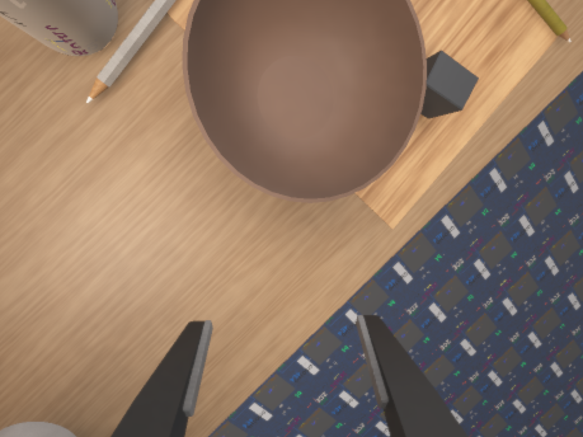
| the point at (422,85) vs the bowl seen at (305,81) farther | The bowl seen at (305,81). |
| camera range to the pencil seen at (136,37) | 213 millimeters. |
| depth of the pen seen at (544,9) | 278 millimeters. |
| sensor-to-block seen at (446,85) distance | 232 millimeters. |
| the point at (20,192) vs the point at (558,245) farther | The point at (558,245). |
